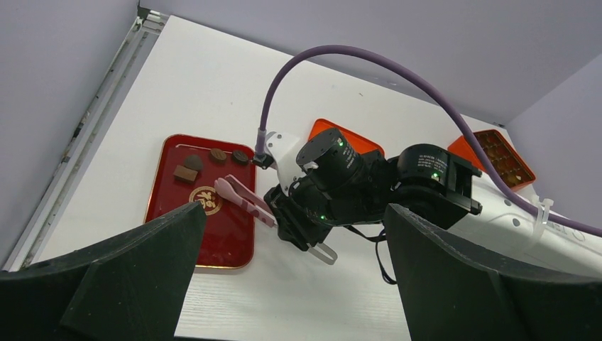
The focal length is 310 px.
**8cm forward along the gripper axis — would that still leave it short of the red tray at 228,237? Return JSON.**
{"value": true}

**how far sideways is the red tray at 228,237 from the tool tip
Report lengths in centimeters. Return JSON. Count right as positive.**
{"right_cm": -12.3}

